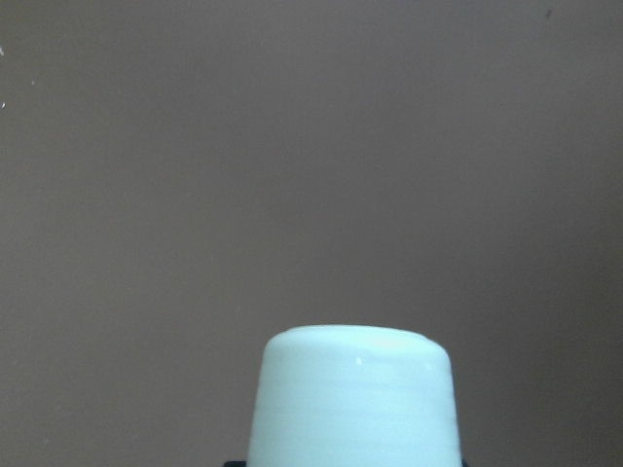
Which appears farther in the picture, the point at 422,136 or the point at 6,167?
the point at 6,167

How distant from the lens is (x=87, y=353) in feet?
1.095

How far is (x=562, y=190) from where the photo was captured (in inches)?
11.72

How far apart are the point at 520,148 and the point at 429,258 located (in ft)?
0.308

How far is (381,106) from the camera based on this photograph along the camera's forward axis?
30.9 centimetres

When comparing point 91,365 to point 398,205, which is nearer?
point 398,205

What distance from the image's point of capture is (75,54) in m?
0.329

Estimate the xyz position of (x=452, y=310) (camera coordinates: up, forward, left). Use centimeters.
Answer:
(-5.1, 30.7, -9.5)

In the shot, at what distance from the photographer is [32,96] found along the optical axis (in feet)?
1.094

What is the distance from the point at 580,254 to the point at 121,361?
0.328 metres

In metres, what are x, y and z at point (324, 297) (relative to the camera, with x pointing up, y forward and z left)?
(-0.043, 0.316, -0.009)

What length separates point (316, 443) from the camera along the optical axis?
0.107 m

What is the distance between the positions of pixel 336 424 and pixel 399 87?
0.831 feet

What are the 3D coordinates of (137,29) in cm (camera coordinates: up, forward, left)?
(14.8, 32.3, 12.5)

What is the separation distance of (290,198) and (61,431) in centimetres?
24.3

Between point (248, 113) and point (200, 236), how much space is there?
0.308ft

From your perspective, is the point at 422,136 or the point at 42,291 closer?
the point at 422,136

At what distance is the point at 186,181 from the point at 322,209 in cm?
10.0

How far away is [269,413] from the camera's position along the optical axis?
11.9cm

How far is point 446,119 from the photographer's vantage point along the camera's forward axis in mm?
305

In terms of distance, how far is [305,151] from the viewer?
31.5 centimetres
